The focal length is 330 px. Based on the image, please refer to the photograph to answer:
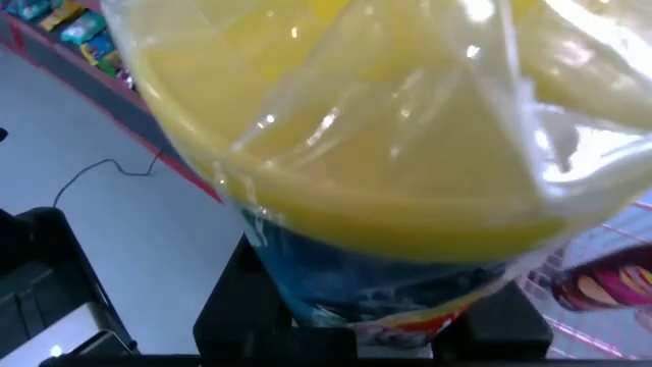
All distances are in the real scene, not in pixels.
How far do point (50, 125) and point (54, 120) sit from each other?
35 mm

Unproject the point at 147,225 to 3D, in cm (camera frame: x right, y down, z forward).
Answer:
(-74.8, 17.6, 140.5)

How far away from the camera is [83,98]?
71.49 inches

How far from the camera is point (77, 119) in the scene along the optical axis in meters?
1.746

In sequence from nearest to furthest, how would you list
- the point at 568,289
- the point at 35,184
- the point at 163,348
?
the point at 568,289, the point at 163,348, the point at 35,184

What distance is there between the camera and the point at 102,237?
4.603ft

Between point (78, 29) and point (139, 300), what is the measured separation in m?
1.041

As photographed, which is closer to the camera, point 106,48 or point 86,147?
point 106,48

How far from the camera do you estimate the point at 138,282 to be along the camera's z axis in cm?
129.0

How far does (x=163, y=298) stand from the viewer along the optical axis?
4.102 ft

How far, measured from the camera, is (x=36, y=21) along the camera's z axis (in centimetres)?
130.2

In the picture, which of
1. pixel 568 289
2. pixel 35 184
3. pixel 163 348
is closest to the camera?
pixel 568 289

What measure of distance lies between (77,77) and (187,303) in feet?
4.639

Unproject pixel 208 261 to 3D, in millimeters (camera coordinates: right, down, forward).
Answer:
(-450, 301, 1293)

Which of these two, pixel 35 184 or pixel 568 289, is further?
pixel 35 184

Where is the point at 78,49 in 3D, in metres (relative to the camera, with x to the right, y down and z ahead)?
(-0.925, -0.509, 1.250)

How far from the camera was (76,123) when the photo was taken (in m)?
1.731

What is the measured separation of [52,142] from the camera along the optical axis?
1691 millimetres

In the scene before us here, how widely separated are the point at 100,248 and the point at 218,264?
21.15 inches

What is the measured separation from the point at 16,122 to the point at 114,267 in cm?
115.3

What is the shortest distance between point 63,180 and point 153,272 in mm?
715

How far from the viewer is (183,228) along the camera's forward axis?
1.372 metres
